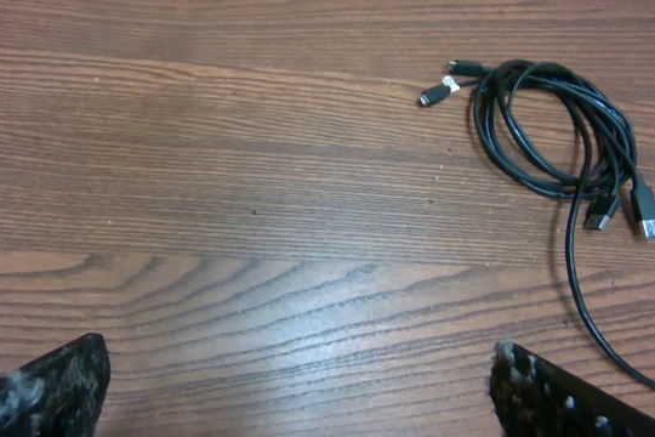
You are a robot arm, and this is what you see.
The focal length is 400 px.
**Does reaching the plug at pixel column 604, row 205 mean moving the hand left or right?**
right

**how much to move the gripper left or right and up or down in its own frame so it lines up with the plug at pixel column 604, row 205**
22.7 centimeters right; 4.9 centimeters down

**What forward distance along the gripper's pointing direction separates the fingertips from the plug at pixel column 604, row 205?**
about 20.0 centimeters

